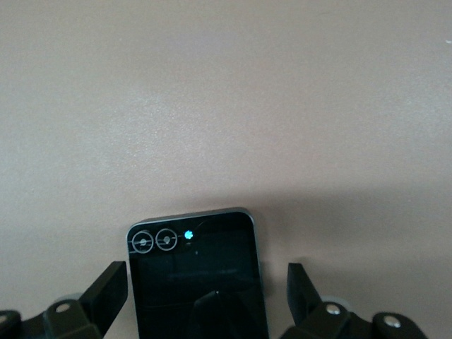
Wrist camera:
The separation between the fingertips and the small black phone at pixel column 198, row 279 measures 0.9 centimeters.
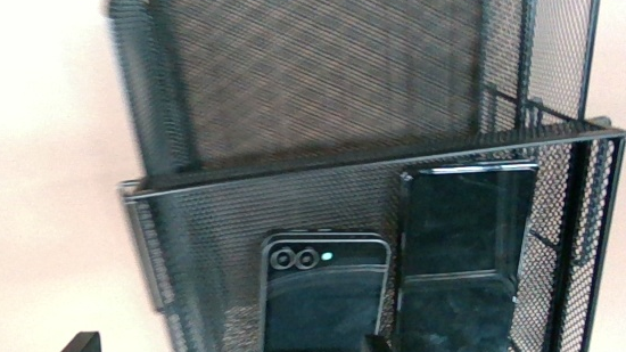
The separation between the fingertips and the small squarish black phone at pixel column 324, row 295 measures 10.5 centimeters.
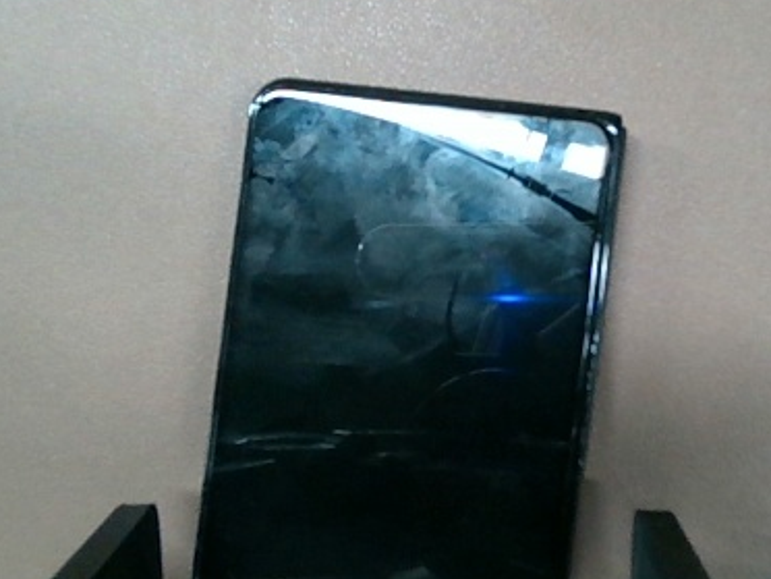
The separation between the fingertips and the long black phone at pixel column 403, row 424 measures 2.5 centimeters.
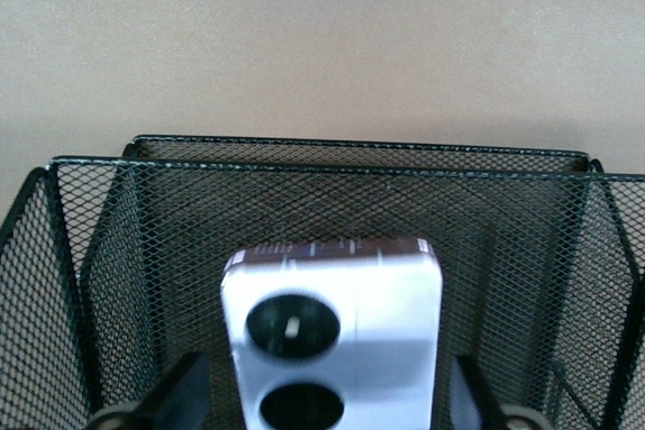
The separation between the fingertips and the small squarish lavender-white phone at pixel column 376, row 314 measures 3.5 centimeters.
